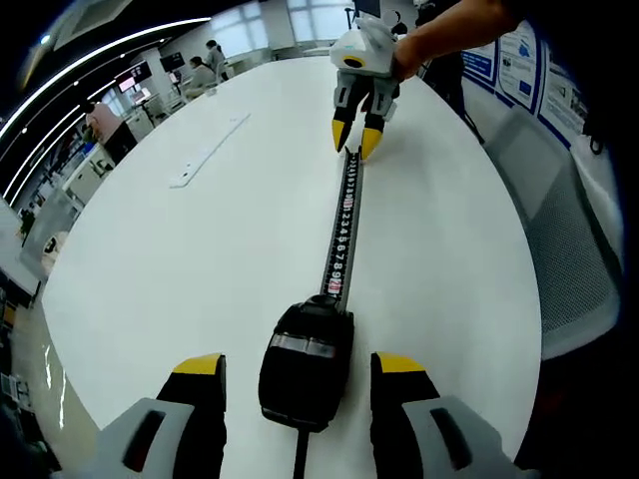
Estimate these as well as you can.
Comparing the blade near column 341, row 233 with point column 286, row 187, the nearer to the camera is the blade near column 341, row 233.
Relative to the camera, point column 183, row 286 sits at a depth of 8.5in.
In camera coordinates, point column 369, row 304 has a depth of 7.2in.
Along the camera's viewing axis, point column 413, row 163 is 11.0in out.
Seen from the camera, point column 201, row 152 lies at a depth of 14.9in.
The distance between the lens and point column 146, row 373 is 6.4in.
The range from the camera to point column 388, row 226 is 8.8in.
